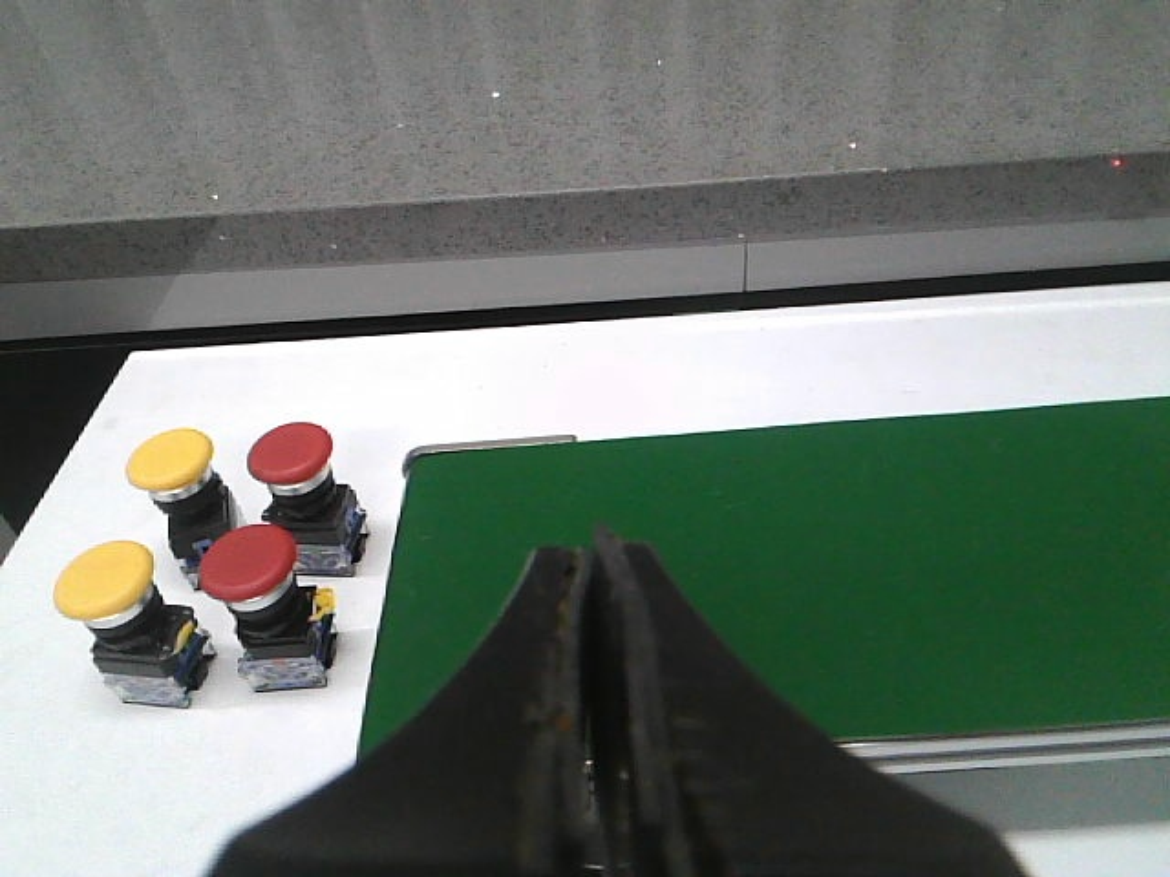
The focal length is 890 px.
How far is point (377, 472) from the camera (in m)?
0.501
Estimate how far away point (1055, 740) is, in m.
0.290
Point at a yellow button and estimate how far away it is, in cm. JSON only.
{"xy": [103, 583], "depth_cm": 35.6}
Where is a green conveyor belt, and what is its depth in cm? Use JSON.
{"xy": [947, 574], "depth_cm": 33.6}
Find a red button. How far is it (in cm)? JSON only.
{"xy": [286, 455], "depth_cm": 40.6}
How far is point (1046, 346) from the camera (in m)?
0.536
